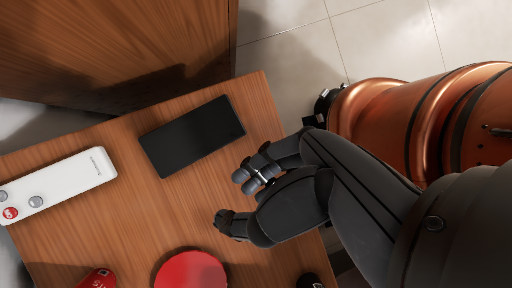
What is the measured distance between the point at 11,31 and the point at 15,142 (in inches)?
9.08

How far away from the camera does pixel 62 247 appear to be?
0.290 m

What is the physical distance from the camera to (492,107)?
1.004 ft

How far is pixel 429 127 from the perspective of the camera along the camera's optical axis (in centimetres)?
40.4

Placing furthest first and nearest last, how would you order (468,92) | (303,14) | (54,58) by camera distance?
1. (303,14)
2. (468,92)
3. (54,58)

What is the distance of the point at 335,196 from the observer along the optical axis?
0.069m

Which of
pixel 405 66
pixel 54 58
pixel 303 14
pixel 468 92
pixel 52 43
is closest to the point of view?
pixel 52 43

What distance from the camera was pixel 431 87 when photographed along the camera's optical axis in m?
0.432

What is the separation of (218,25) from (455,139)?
1.558 ft

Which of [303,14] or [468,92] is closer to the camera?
[468,92]

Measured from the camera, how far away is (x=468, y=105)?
34.5 cm

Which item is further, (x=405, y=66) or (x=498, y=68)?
(x=405, y=66)

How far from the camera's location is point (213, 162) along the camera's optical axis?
31.1 centimetres

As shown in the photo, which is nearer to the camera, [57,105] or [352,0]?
[57,105]

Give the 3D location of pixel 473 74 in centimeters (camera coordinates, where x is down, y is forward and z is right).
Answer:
(-14.6, 41.0, 45.7)

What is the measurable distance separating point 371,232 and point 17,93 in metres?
0.553

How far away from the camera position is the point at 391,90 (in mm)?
585

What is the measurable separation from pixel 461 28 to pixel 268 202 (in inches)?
57.03

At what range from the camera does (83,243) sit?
294mm

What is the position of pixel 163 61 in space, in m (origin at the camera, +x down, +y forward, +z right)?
(-0.178, 0.422, -0.200)

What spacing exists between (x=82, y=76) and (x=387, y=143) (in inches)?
26.70

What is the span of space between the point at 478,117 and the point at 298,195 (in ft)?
1.407

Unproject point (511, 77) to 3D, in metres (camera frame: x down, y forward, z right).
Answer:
(-0.106, 0.312, 0.409)
